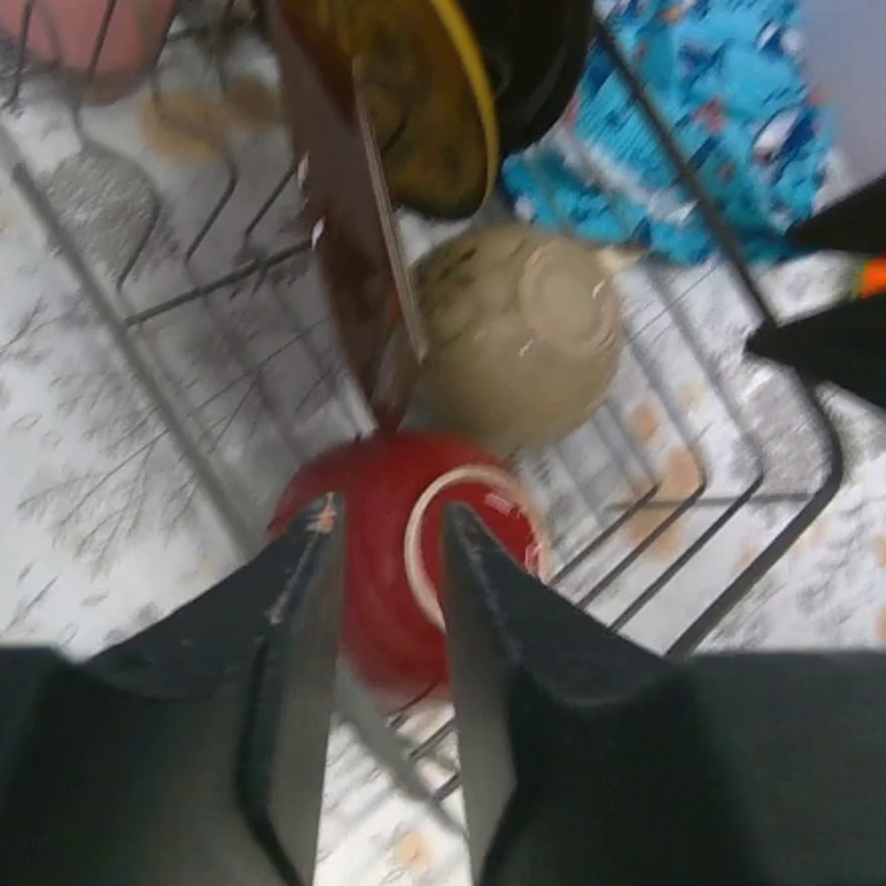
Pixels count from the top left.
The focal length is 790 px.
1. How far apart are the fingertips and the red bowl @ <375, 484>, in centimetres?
12.4 centimetres
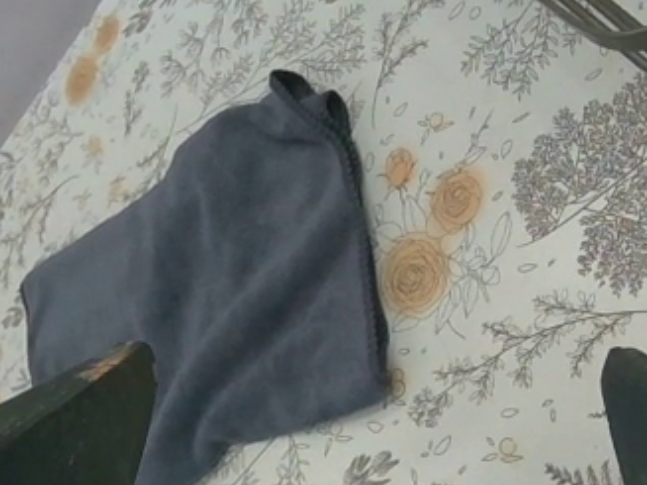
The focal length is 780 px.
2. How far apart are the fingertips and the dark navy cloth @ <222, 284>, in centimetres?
29.8 centimetres
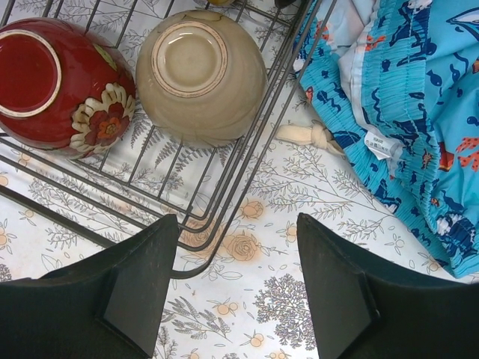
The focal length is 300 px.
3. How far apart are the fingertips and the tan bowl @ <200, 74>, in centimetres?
11.0 centimetres
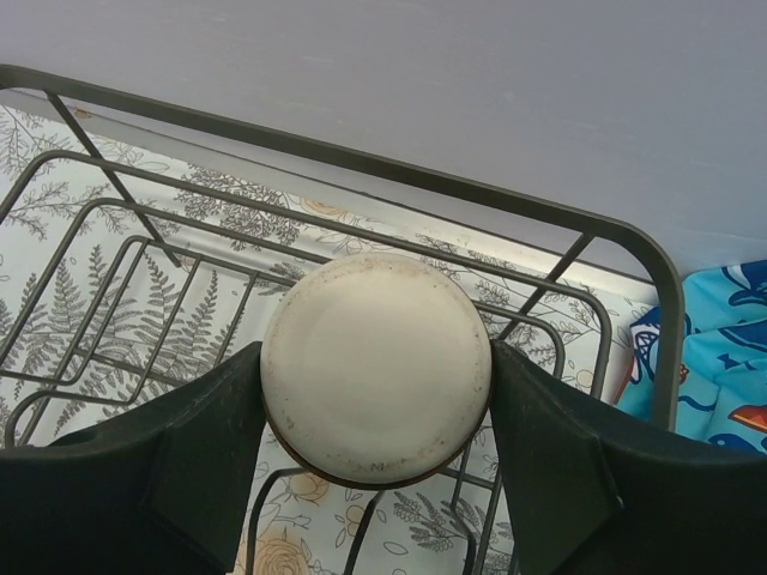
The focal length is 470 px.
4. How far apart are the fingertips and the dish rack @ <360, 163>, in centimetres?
6.0 centimetres
